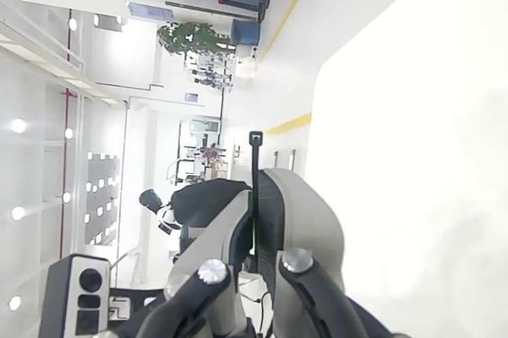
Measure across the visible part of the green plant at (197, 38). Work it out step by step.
True size ≈ 118.1 cm
Opposite edges: (158, 38), (226, 38)
Apparent size = 226 - 158 = 68 px
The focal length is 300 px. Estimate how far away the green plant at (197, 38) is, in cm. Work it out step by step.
Depth = focal length * true size / apparent size = 300 * 118.1 / 68 = 521.0 cm
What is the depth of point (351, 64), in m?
0.514
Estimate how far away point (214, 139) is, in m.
6.731
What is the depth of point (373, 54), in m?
0.447
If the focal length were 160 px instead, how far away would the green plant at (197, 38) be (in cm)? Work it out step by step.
Depth = focal length * true size / apparent size = 160 * 118.1 / 68 = 277.9 cm
